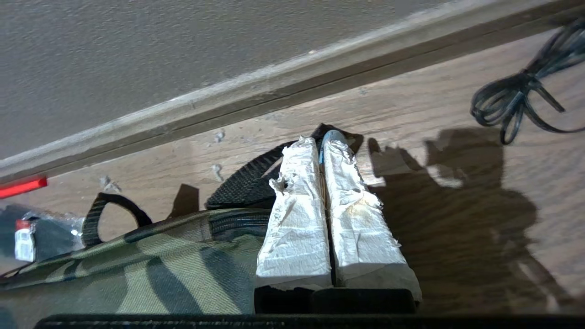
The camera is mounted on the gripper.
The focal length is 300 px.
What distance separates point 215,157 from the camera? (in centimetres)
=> approx. 38.2 cm
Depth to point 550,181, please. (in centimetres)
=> approx. 25.8 cm
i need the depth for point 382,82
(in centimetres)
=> approx. 30.7 cm
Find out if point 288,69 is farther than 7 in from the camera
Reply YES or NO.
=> YES
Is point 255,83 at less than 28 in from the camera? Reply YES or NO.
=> YES
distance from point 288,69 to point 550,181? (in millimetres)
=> approx. 255 mm
